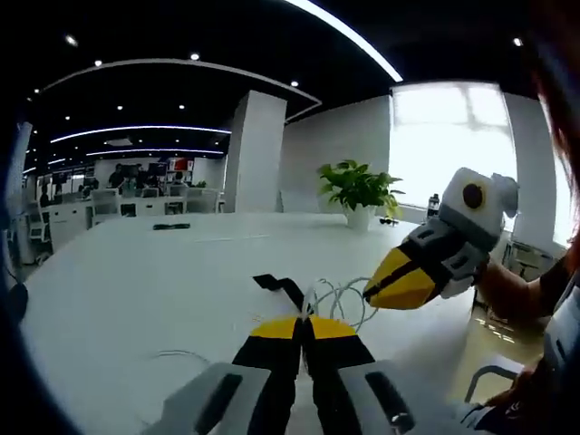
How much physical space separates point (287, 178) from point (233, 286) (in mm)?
3814

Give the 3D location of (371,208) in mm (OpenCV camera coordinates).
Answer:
(350, -94, 871)

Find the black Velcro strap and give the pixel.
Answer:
(277,285)

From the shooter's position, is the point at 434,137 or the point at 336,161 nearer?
the point at 434,137

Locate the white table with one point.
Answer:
(137, 280)

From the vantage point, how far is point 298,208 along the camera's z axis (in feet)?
5.08

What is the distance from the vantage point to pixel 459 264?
0.12 m

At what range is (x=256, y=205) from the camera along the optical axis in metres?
2.86

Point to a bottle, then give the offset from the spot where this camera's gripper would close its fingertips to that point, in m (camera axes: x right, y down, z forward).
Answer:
(432, 204), offset (0.749, -0.184, 0.740)

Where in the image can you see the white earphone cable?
(339, 291)

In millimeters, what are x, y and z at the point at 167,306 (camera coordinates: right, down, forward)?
(-166, 99, 184)

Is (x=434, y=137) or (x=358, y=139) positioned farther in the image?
(x=358, y=139)

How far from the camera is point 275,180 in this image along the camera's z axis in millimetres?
2974

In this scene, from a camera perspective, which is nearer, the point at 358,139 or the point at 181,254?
the point at 181,254

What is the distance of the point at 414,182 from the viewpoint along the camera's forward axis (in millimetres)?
1993

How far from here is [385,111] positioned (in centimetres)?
212.2

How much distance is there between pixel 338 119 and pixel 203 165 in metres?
3.78

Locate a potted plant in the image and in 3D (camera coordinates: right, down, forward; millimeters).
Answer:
(360, 188), at (288, -184, 845)

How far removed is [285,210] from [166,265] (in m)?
1.17

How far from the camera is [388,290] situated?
0.393 ft

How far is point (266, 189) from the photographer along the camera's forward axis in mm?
2921

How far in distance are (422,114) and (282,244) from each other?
251.2cm
